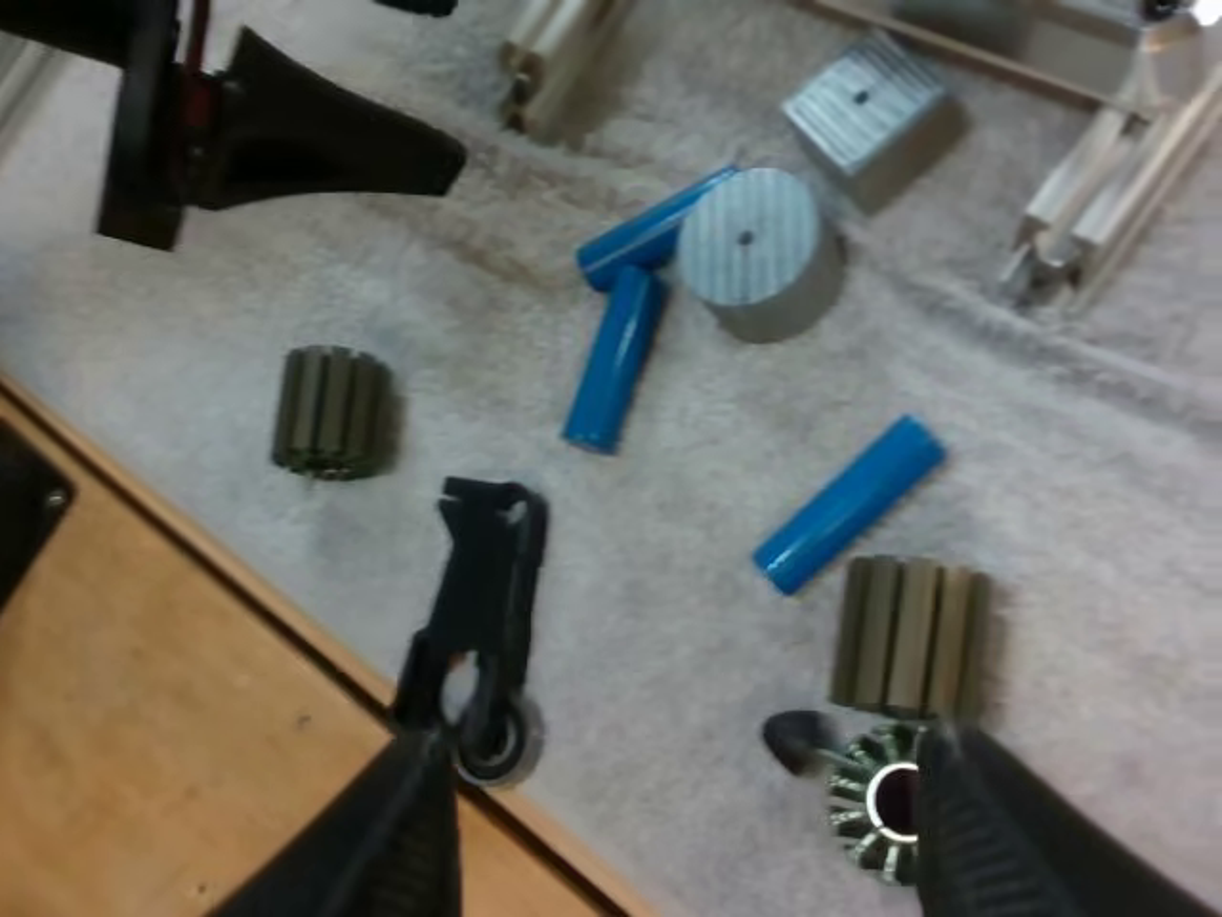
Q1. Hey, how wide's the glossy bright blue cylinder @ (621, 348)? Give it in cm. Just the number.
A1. 1.9

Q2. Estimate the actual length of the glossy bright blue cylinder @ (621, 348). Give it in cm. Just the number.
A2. 6.6

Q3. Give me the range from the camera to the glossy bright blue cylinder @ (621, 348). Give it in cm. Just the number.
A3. 40.1

